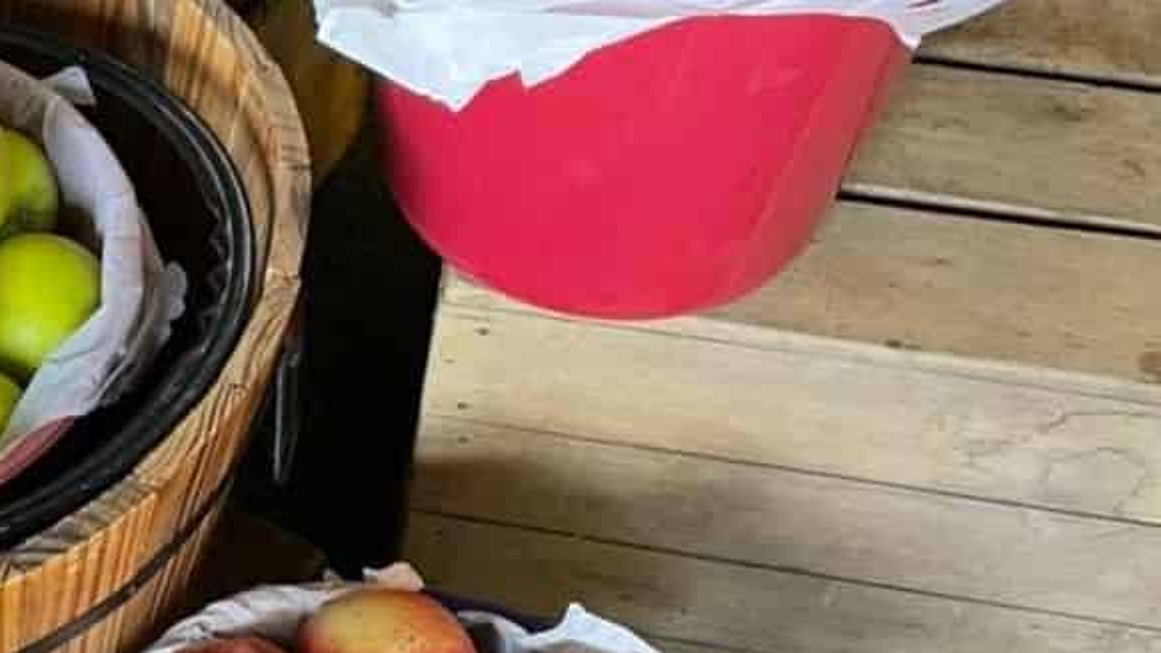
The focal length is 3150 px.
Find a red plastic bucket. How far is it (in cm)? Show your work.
Pixel: (646, 160)
Opposite edges: (408, 214), (906, 64)
Size in pixels = √((906 − 408)² + (214 − 64)²) = 520 px
Real size ≈ 21.5 cm
Depth = focal length × real size / size in pixels = 3150 × 21.5 / 520 = 130.2 cm
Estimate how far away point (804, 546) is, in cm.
147.1
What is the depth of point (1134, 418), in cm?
136.5
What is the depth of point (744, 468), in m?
1.439
